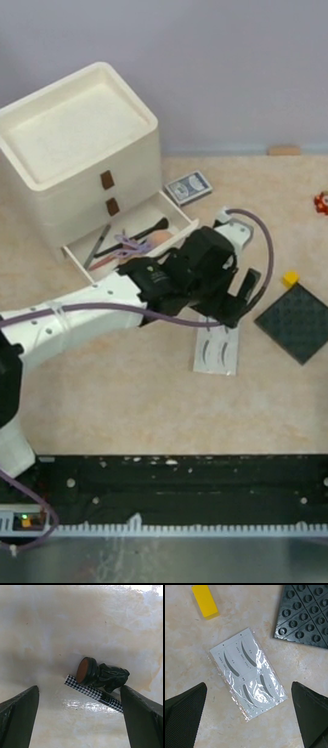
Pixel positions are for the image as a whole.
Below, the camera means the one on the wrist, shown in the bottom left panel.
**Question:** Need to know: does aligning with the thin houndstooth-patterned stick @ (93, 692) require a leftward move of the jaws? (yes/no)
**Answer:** No.

